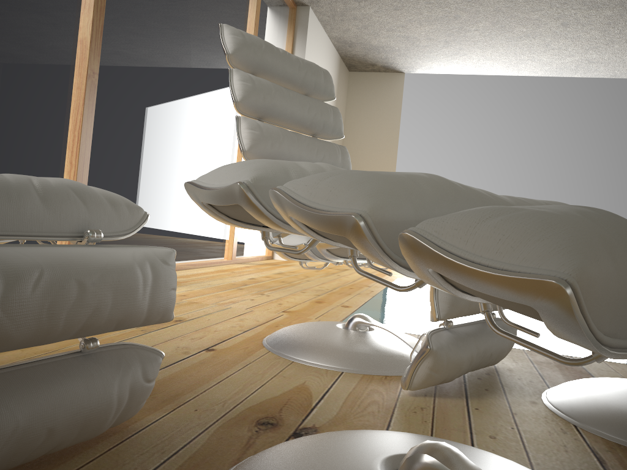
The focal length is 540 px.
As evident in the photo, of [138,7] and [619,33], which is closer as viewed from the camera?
[138,7]

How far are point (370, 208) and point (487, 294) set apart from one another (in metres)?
0.11

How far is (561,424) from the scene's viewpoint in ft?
3.69

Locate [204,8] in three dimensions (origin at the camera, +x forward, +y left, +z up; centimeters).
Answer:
(346, 70, 134)

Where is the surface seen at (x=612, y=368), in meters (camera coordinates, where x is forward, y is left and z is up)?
(1.73, -0.95, -0.48)

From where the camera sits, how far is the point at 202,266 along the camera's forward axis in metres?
3.73

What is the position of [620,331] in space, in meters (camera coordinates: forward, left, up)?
(0.34, -0.19, -0.07)

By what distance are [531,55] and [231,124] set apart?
373 cm

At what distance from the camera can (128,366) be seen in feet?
2.73

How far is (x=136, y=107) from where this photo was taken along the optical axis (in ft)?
9.30

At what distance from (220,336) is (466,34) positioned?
4.85m

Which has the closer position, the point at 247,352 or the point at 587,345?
the point at 587,345

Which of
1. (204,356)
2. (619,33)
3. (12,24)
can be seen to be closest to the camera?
(204,356)

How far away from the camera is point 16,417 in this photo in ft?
2.12

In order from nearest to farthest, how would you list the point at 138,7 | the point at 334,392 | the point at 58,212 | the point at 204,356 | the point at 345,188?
1. the point at 345,188
2. the point at 58,212
3. the point at 334,392
4. the point at 204,356
5. the point at 138,7

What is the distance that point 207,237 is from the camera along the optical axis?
3803 mm

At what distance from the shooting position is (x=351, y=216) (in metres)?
0.41

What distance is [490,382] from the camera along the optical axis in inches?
55.3

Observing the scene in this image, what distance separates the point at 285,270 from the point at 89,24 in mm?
2275

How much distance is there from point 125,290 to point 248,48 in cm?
116

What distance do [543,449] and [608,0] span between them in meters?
4.63

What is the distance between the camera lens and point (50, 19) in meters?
2.20

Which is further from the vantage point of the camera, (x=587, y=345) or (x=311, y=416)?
(x=311, y=416)
